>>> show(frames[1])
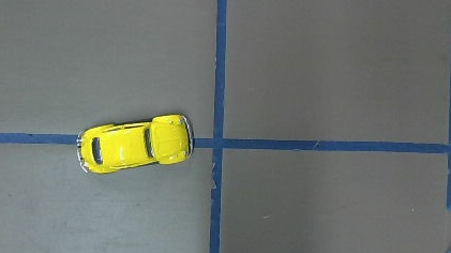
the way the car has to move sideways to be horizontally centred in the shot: right.
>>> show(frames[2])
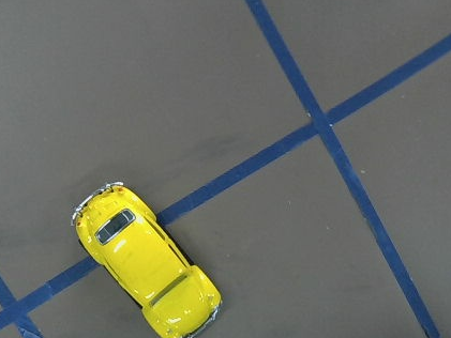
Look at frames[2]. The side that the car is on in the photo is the left.
